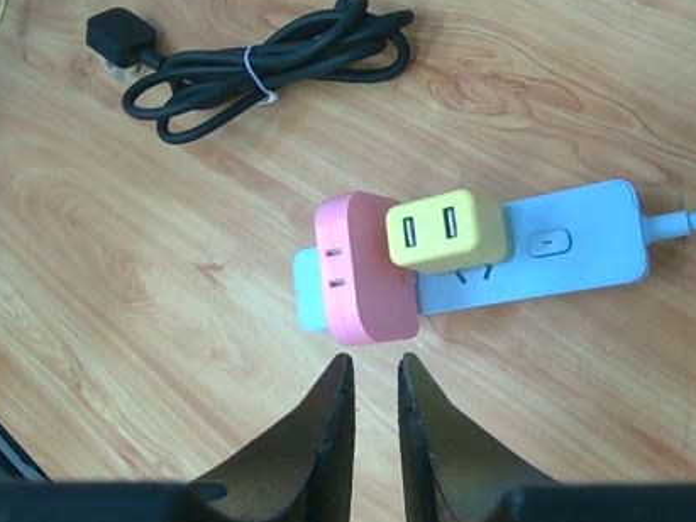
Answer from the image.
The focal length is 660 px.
Depth check: which is nearer the camera, point (276, 219) or point (591, 285)?
point (591, 285)

please estimate depth for point (220, 212)
(Unit: inches) Just the number.
16.3

Estimate the camera's range to point (38, 326). (Unit: inches) Just the number.
19.6

